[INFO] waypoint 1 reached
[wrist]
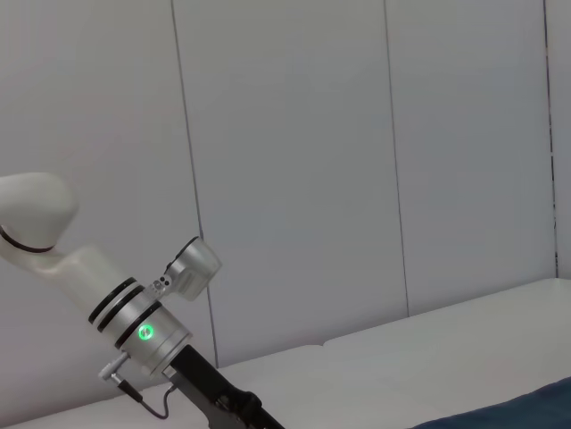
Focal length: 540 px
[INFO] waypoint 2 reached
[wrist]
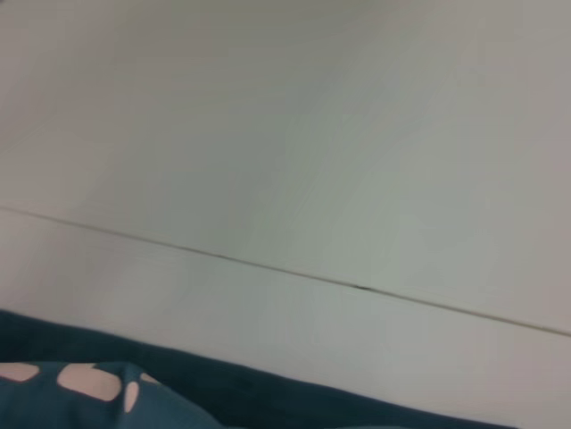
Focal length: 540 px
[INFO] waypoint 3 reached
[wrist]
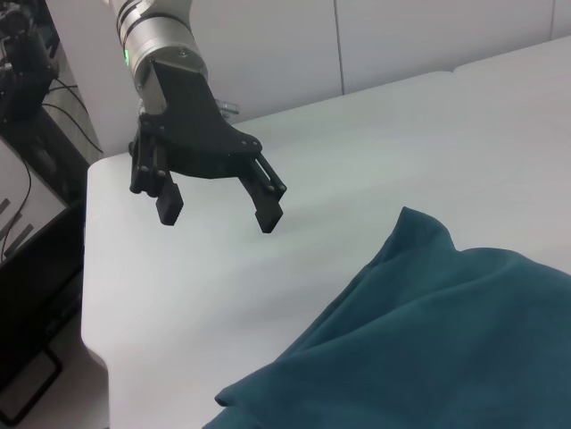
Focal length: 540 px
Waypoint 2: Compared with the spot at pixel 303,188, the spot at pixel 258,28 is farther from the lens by 207 mm.
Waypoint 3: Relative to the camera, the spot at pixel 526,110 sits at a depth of 705 mm.
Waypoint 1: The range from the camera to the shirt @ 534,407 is 616 mm.
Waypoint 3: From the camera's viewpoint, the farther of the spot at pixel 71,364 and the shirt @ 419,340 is the spot at pixel 71,364.
